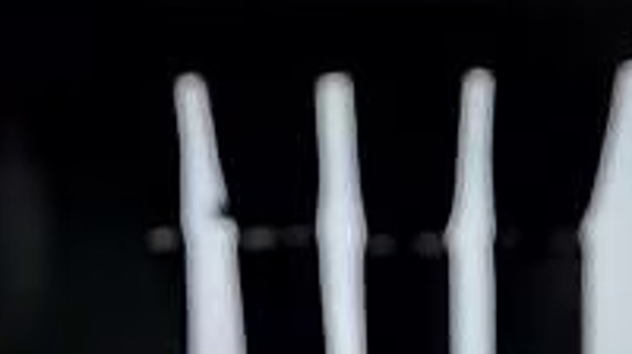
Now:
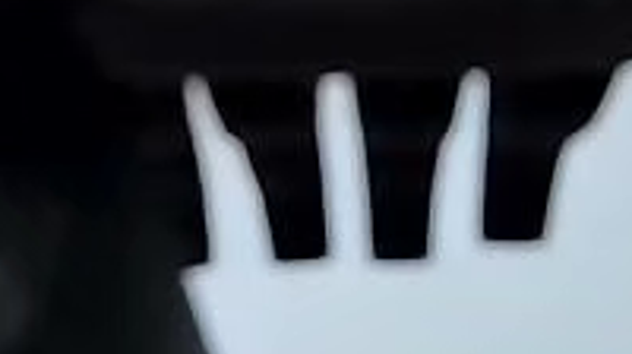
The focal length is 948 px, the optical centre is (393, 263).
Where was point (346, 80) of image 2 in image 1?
on the gripper
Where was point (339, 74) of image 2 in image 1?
on the gripper
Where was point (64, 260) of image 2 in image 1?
on the gripper
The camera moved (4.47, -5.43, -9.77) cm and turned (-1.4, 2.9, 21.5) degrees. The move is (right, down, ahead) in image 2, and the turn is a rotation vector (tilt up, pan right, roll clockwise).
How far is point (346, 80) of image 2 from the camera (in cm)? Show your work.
Match in image 1: it moves with the camera, so can't triangulate
Depth ≈ 6.8 cm
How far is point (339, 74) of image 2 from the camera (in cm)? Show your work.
Match in image 1: it moves with the camera, so can't triangulate
Depth ≈ 6.8 cm
